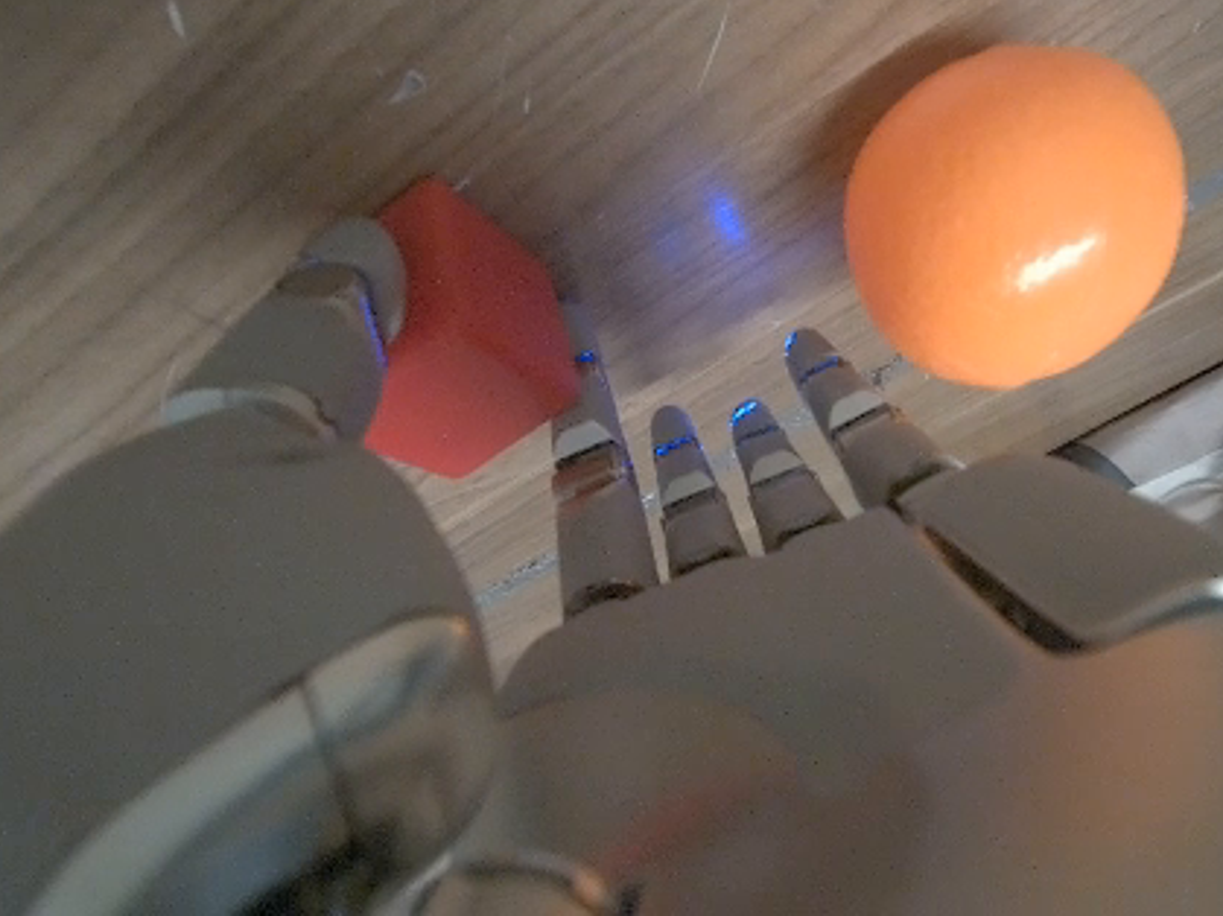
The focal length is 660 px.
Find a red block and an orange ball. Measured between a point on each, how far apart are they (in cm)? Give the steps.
Red block: at (465, 328), depth ≈ 12.0 cm
Orange ball: at (1014, 211), depth ≈ 12.8 cm
Difference in the image plane ≈ 10.7 cm
Depth difference = 12.8 - 12.0 = 0.8 cm
Distance = √(difference in the image plane² + depth difference²) = √(10.7² + 0.8²) = 10.7 cm
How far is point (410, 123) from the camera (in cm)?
12.9
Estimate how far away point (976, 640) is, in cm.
6.0
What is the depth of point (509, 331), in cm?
13.0
